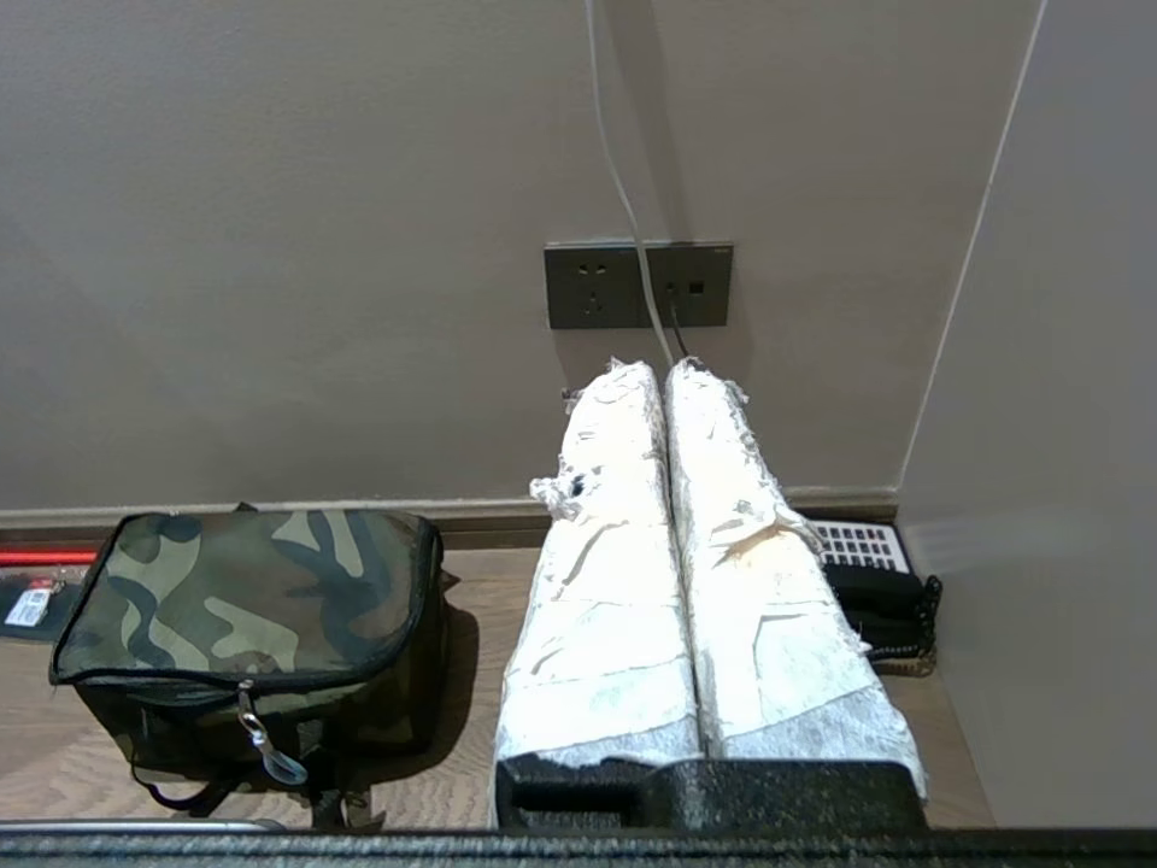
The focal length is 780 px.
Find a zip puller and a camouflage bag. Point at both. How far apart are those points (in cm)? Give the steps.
Zip puller: at (281, 767), depth ≈ 71.1 cm
Camouflage bag: at (248, 652), depth ≈ 67.9 cm
Gap across the image ≈ 11.5 cm
Depth gap = 71.1 − 67.9 = 3.2 cm
Total distance = √(gap across the image² + depth gap²) = √(11.5² + 3.2²) = 11.9 cm
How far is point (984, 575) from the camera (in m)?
0.72
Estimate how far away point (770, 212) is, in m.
0.70
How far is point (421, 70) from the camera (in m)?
0.62
